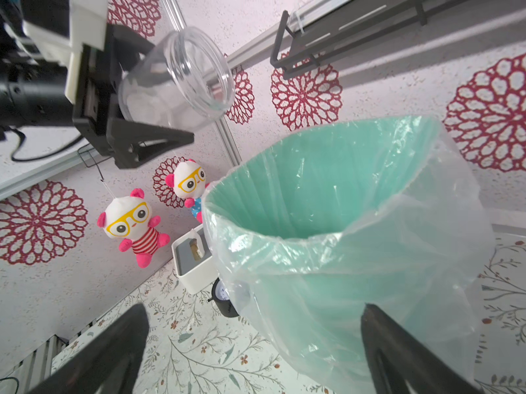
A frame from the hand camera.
Prompt: In a coordinate system for this image where y increases upward, would the jar get a higher y value than the bin liner?
Response: Yes.

Prompt: If the image is given a quarter turn counterclockwise, would the jar end up above or below the bin liner?
Response: Below.

Prompt: If the jar were moved across to the opposite side of the gripper, which way would it go in the image, right or left?
Response: Right.

Prompt: If the image is split into two equal columns numbered 0 and 1 from the right, which holds the bin liner, column 1 or column 0?
Response: Column 0.

Prompt: If the camera moved only as far as the bin liner is away, would it still fall short of the jar?
Response: Yes.

